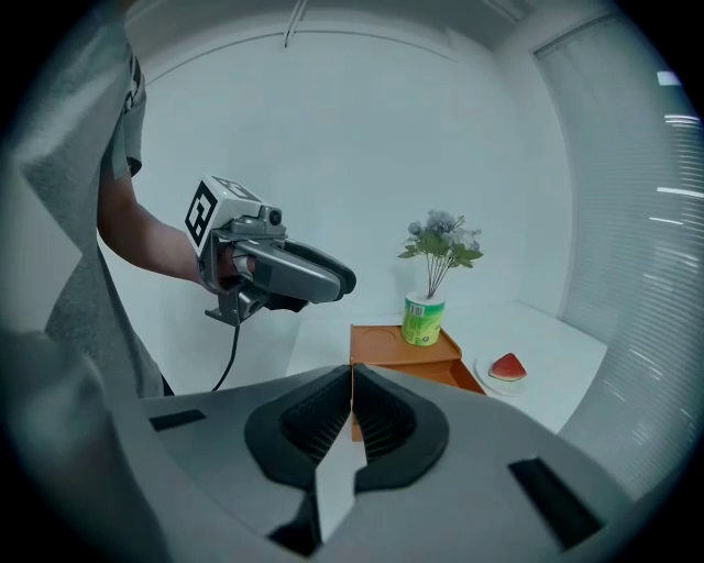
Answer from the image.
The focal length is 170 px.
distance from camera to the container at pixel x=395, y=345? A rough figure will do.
359 mm
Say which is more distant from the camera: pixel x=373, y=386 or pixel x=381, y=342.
pixel x=381, y=342
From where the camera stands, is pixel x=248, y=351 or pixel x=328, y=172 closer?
pixel x=328, y=172
